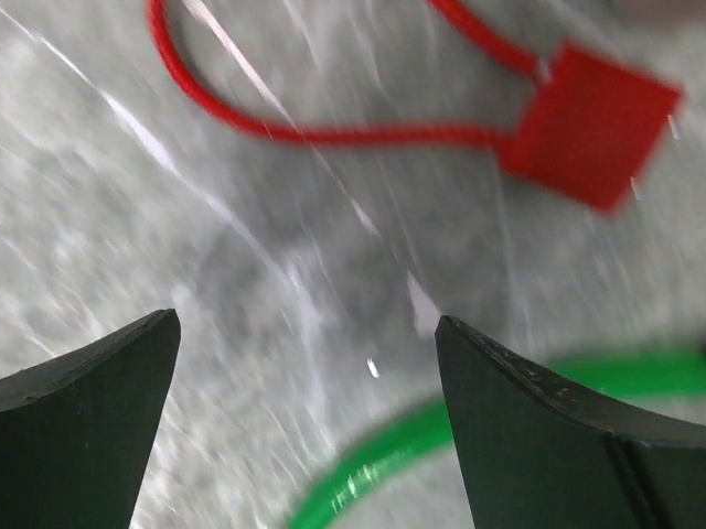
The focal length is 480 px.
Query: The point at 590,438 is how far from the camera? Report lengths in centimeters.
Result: approx. 6.5 cm
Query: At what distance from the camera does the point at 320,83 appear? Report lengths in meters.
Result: approx. 0.138 m
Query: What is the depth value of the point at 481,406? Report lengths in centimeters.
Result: approx. 10.9 cm
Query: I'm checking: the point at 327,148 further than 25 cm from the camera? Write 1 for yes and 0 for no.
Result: 0
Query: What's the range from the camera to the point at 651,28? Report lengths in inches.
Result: approx. 5.0 in
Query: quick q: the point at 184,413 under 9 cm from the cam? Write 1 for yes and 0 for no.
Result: 0
